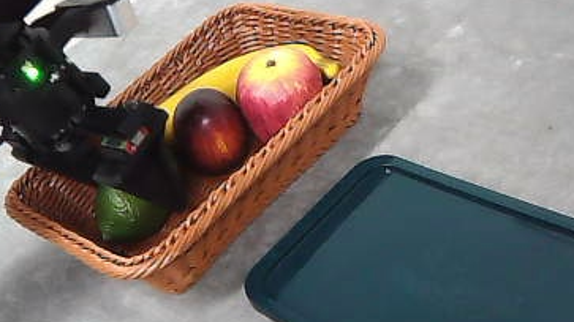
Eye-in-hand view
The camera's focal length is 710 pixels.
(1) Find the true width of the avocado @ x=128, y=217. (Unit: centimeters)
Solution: 4.7 centimeters
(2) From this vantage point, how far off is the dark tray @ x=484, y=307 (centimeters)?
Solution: 43.6 centimeters
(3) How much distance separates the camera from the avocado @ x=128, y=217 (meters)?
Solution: 0.532 meters
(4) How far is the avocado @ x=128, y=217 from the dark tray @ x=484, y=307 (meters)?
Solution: 0.265 meters
